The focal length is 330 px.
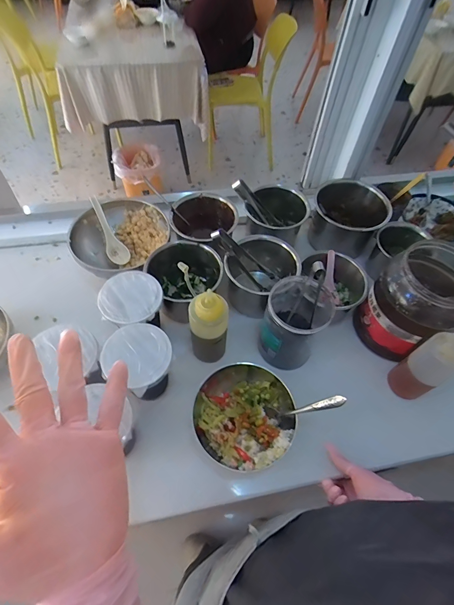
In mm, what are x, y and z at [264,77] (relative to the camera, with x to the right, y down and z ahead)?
(217, -1294, 1871)

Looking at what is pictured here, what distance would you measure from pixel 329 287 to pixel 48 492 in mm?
574

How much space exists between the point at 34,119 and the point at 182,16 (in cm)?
115.5

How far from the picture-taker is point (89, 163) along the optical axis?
6.773 ft

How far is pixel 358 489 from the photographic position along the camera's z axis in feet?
1.51

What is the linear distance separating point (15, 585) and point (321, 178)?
30.42 inches

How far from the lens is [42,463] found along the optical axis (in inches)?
7.74

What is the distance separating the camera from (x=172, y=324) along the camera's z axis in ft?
2.03

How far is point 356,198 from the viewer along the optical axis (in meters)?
0.73

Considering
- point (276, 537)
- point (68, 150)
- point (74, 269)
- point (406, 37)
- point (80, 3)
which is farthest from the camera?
point (68, 150)

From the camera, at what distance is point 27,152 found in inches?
83.15

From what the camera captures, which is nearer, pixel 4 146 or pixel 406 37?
pixel 406 37

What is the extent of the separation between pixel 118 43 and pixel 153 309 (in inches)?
79.51

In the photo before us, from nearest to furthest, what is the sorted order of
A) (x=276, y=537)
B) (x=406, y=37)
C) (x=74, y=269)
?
(x=276, y=537) < (x=406, y=37) < (x=74, y=269)

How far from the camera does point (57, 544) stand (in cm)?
18.4

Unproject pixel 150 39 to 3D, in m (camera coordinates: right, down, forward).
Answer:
(-0.400, -1.377, 1.705)

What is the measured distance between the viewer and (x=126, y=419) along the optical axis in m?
0.40

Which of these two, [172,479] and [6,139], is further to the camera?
[6,139]

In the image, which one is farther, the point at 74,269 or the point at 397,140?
the point at 397,140

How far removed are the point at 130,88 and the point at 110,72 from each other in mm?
96

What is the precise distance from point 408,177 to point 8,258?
993 millimetres

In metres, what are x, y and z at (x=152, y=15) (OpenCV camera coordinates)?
(-0.360, -1.399, 1.587)

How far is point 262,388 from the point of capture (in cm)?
51.2
